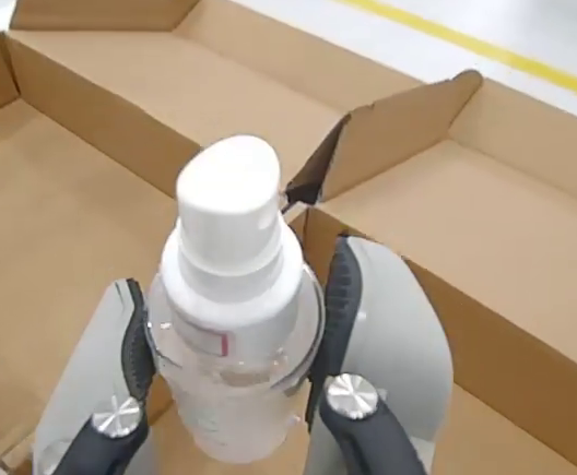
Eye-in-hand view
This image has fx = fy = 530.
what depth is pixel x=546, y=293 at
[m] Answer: 0.291 m from the camera.
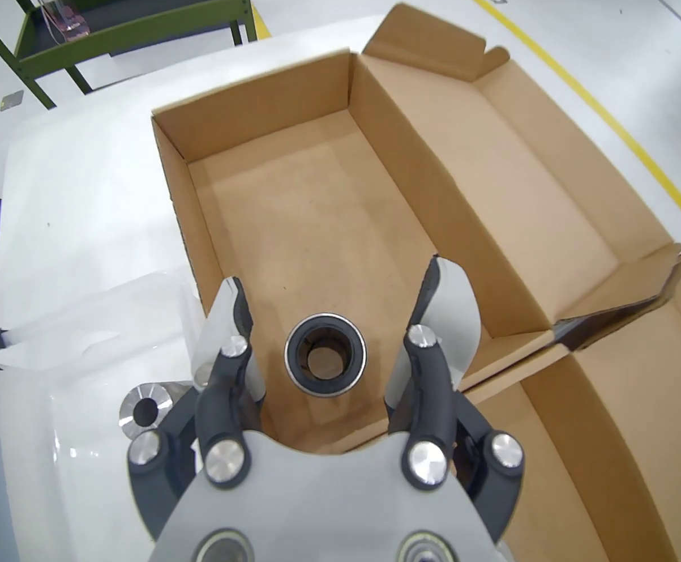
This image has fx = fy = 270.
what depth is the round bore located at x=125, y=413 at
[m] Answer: 0.179 m from the camera.
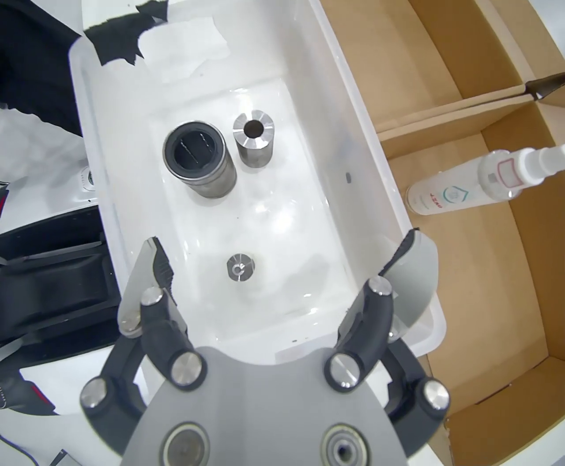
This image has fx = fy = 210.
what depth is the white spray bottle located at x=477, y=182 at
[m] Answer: 0.152 m from the camera.
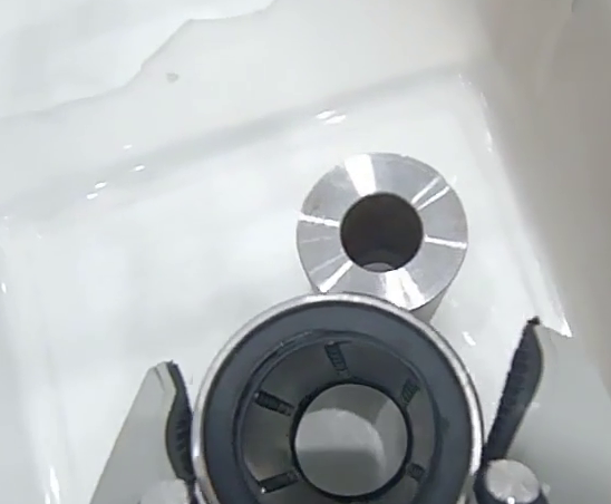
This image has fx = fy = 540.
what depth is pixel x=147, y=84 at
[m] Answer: 0.165 m from the camera.
